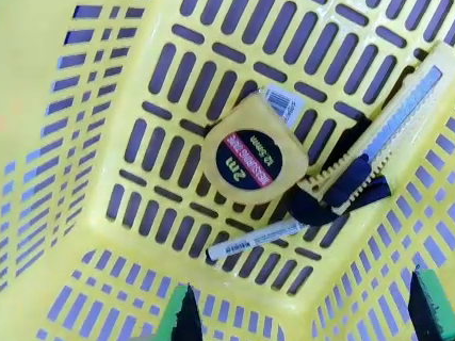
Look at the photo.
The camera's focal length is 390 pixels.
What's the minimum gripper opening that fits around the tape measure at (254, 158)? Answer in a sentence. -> For the tape measure at (254, 158), the width is 5.8 cm.
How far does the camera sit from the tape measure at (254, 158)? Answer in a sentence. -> The camera's distance to the tape measure at (254, 158) comes out to 22.6 cm.
